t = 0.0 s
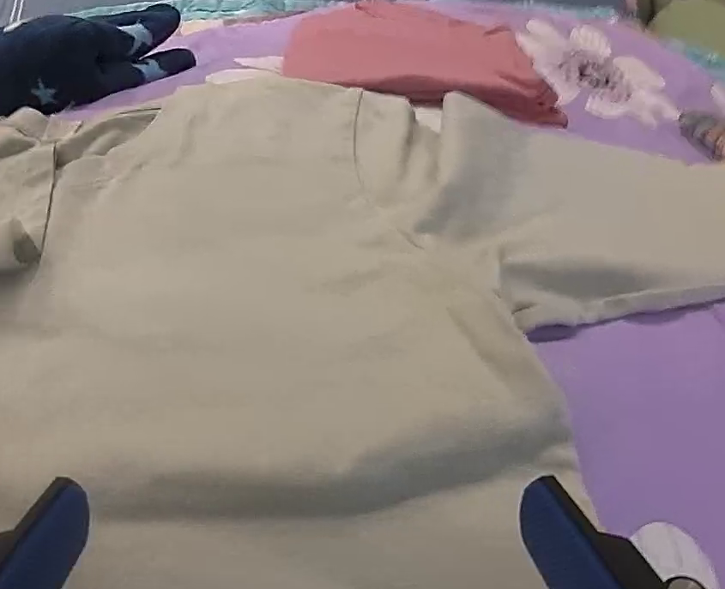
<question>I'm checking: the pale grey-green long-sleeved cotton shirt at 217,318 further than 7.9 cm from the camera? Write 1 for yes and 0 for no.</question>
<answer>1</answer>
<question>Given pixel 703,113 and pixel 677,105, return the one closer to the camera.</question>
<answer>pixel 703,113</answer>
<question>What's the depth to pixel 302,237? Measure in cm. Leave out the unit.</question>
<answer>23.1</answer>
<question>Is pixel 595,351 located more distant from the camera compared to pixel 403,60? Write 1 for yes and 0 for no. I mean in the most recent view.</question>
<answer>0</answer>
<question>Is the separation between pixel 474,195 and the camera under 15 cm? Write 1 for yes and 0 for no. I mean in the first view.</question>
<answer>0</answer>
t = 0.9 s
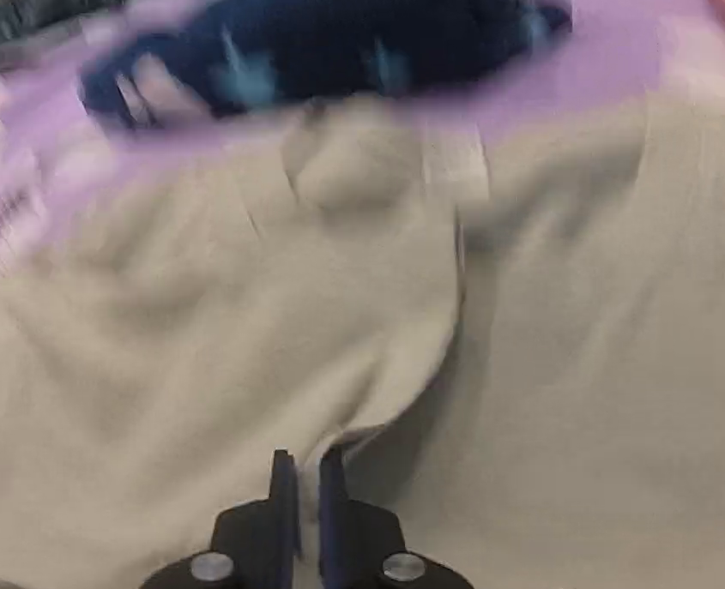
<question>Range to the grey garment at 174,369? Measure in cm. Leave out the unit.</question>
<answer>17.2</answer>
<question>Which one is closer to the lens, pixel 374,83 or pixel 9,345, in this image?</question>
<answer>pixel 9,345</answer>
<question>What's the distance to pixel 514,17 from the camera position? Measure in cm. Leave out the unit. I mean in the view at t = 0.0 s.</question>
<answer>62.0</answer>
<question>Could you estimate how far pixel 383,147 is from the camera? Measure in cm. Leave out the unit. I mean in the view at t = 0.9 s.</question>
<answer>18.9</answer>
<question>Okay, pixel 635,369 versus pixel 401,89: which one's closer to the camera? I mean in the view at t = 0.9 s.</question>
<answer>pixel 635,369</answer>
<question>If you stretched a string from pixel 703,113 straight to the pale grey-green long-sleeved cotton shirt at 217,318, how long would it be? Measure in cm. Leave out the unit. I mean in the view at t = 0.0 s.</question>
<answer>55.0</answer>
